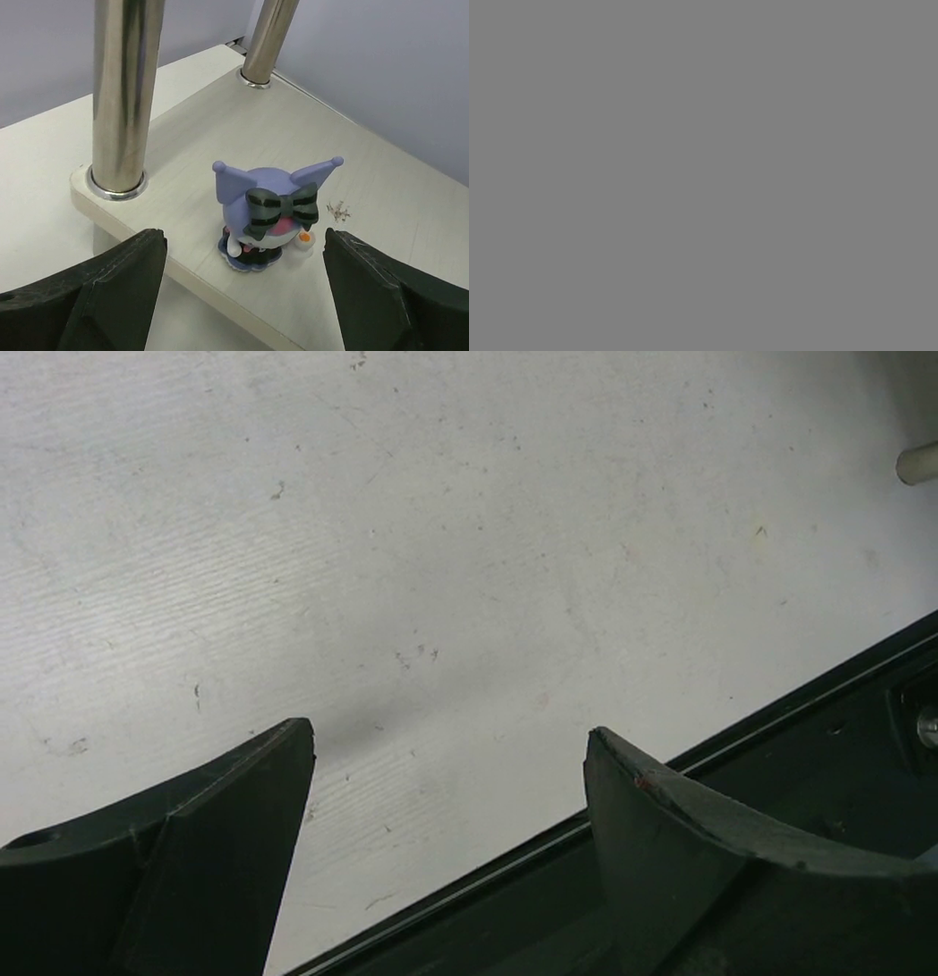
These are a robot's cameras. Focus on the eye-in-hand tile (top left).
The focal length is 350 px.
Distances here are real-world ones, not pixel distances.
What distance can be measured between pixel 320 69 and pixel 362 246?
41.3 centimetres

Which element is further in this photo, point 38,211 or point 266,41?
point 266,41

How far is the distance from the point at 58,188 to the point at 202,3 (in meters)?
0.268

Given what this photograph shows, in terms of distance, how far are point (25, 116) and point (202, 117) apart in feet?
0.558

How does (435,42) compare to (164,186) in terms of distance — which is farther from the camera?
(435,42)

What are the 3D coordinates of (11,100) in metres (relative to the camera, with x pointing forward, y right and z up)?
(0.291, -0.182, 0.061)

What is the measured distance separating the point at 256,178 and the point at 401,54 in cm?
37.0

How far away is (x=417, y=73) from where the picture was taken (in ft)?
1.367

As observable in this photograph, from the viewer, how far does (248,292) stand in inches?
6.44

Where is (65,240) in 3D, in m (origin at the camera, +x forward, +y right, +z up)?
(0.225, -0.107, -0.041)

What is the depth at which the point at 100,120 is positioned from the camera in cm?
15.3

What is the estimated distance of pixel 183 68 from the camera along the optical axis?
402mm

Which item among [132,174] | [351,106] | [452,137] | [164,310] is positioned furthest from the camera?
[351,106]

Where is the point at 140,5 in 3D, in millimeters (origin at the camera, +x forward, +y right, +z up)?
(121, -32, 58)

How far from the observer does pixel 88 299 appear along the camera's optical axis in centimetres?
8.2

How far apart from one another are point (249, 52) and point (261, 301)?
19.5cm

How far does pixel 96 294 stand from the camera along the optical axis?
0.086 metres

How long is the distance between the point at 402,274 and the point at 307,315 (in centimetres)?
8.5

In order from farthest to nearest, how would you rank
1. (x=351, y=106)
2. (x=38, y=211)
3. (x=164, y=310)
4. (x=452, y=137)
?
(x=351, y=106)
(x=452, y=137)
(x=38, y=211)
(x=164, y=310)

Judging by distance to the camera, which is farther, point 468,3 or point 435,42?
point 435,42

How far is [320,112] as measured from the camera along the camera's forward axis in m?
0.292

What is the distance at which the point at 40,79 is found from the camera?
300 millimetres

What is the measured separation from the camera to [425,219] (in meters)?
0.237
